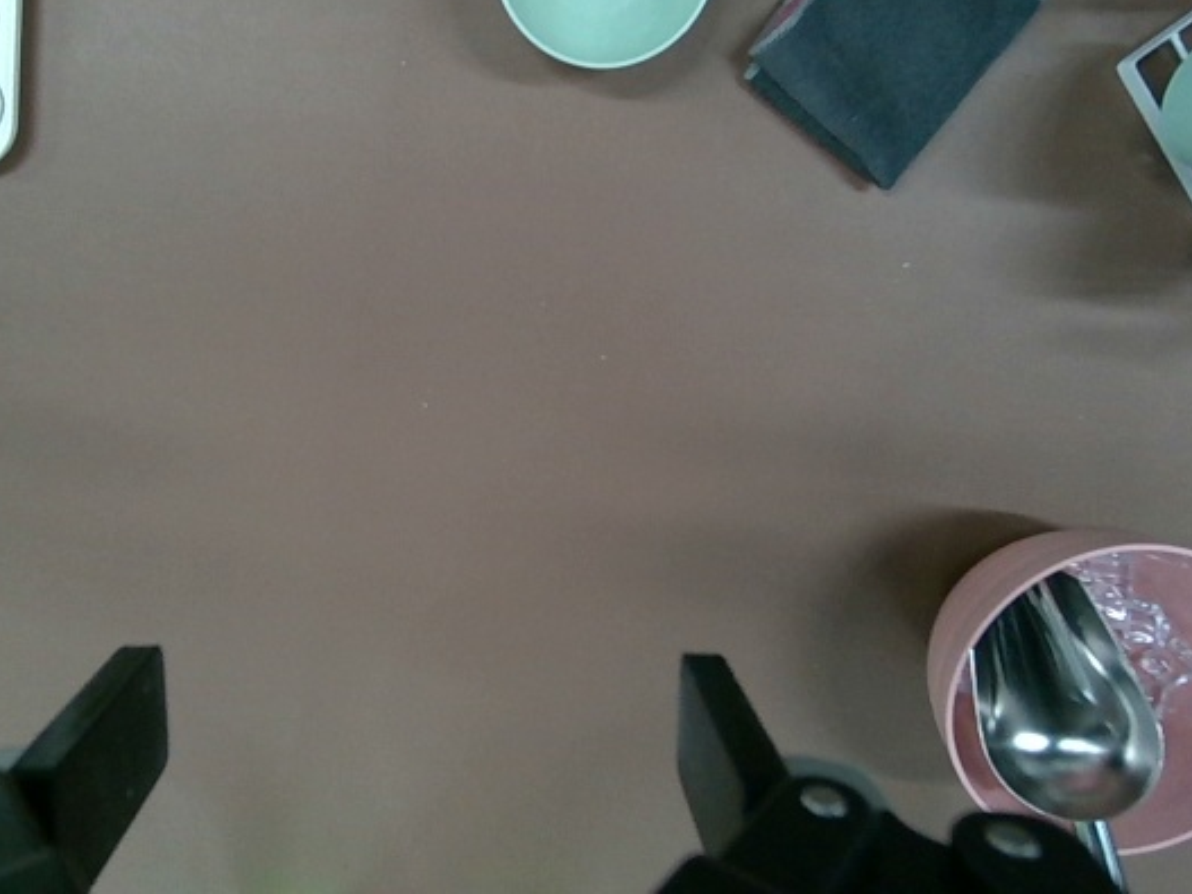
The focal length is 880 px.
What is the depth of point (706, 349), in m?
0.555
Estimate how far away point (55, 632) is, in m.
0.604
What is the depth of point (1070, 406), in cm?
55.6
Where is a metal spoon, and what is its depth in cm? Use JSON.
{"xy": [1073, 734], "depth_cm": 52.5}
